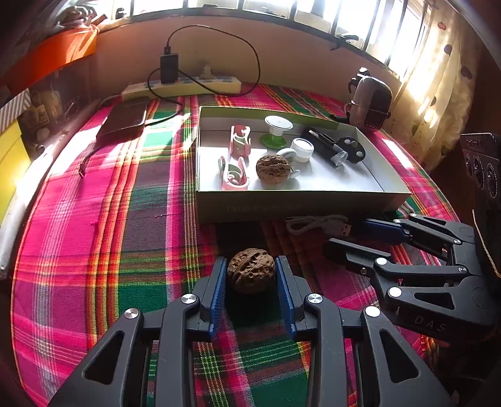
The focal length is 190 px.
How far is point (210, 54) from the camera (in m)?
0.357
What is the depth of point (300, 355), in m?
0.096
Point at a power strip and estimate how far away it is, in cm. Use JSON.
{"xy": [188, 86], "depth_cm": 31.2}
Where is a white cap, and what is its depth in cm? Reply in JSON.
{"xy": [302, 149], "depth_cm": 20.6}
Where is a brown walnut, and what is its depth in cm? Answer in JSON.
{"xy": [251, 269], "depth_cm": 10.5}
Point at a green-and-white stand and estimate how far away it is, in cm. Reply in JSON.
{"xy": [277, 131], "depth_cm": 20.9}
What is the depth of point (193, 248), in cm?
13.3
